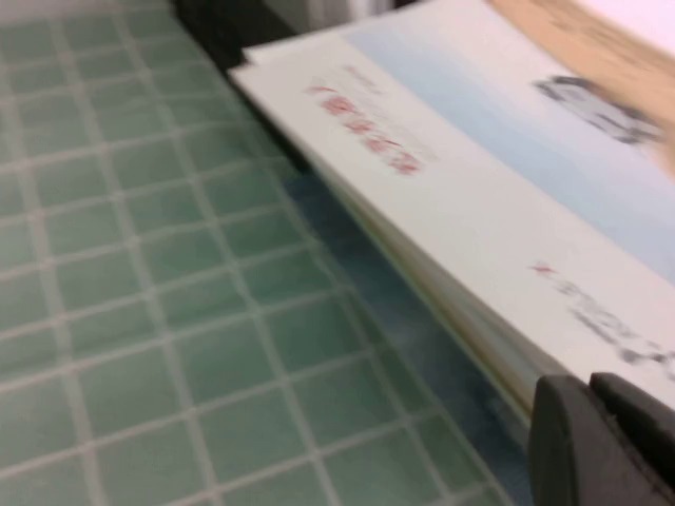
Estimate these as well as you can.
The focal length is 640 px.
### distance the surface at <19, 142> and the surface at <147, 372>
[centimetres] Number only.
20.0

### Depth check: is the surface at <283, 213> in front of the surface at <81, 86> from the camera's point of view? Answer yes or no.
yes

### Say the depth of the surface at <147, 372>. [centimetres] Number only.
32.4

